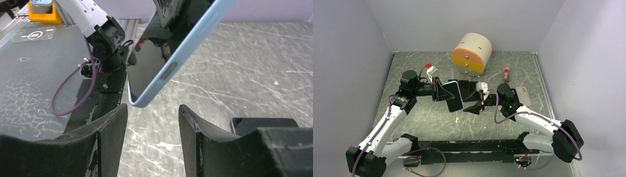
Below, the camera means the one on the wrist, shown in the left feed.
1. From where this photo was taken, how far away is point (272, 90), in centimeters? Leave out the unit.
43.4
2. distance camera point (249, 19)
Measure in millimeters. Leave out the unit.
661
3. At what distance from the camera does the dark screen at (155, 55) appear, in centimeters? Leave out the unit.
13.1
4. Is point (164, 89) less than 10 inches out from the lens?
no
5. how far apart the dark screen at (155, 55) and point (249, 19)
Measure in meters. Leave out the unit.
0.702
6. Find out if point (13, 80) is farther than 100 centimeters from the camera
no
